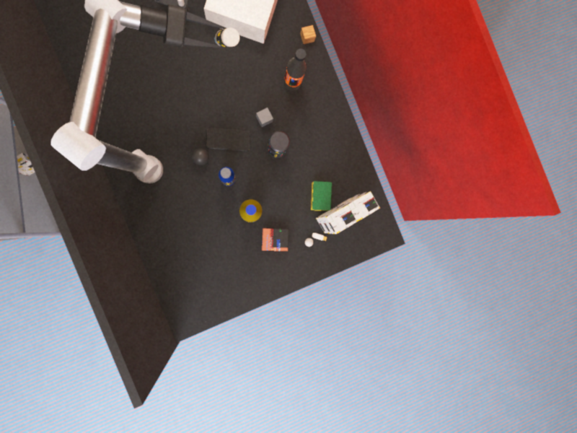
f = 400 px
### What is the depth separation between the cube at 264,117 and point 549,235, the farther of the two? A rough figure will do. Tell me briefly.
By about 0.8 m.

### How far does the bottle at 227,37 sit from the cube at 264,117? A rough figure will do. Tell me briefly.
~0.3 m

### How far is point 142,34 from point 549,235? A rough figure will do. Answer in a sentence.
I get 2.2 m.

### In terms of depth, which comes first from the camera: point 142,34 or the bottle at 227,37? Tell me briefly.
the bottle at 227,37

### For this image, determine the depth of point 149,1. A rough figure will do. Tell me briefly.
Close to 1.3 m.

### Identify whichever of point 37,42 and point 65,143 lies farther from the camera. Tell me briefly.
Probably point 37,42.

